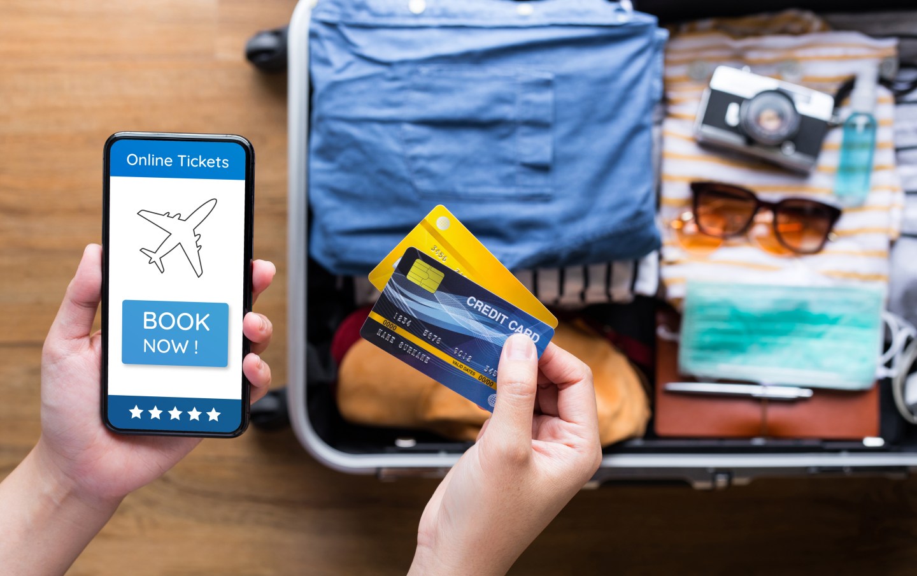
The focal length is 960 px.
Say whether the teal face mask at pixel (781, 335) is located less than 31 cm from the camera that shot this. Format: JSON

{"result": false}

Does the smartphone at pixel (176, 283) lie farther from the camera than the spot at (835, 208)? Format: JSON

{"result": false}

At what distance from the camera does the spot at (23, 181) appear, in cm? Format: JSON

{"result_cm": 89.0}

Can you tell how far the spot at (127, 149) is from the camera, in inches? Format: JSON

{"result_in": 22.9}

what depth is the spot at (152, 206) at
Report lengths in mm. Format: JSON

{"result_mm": 583}

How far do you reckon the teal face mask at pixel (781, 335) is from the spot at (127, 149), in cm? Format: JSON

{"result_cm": 50.9}

